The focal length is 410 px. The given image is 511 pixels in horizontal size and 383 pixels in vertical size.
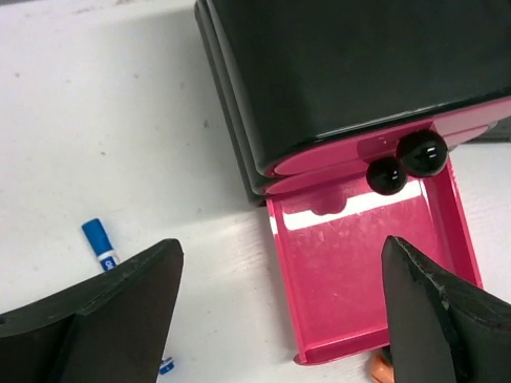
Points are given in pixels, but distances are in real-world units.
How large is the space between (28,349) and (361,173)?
13.07 inches

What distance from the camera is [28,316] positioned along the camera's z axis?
0.08 m

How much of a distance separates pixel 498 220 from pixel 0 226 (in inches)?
18.15

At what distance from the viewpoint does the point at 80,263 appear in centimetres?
36.2

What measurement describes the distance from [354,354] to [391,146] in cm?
17.2

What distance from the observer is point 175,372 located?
1.140 ft

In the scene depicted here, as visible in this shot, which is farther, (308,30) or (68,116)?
(68,116)

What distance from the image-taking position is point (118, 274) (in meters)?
0.11

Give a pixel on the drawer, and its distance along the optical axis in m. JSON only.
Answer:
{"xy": [371, 260], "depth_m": 0.367}

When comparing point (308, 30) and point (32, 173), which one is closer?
point (308, 30)

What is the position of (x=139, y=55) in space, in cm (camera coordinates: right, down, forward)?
(-11.0, -13.1, 40.7)

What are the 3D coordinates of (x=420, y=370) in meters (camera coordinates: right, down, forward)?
(0.040, 0.044, 0.095)

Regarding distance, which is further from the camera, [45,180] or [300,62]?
[45,180]

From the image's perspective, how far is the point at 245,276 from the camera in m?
0.37

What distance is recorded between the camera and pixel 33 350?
69mm

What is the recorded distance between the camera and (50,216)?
369 millimetres

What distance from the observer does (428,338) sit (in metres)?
0.09

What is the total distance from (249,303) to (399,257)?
0.26 meters
